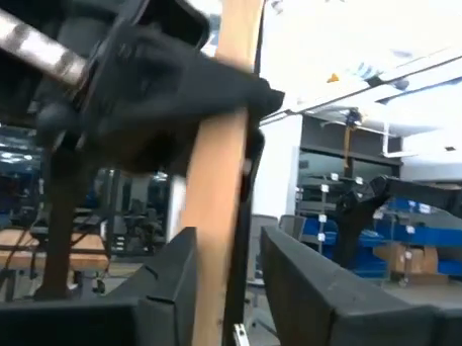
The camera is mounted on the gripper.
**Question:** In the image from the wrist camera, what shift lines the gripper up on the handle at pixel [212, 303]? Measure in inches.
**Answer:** 0.3 in to the left, then 0.7 in down

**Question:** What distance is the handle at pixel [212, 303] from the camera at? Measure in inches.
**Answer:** Around 4.3 in

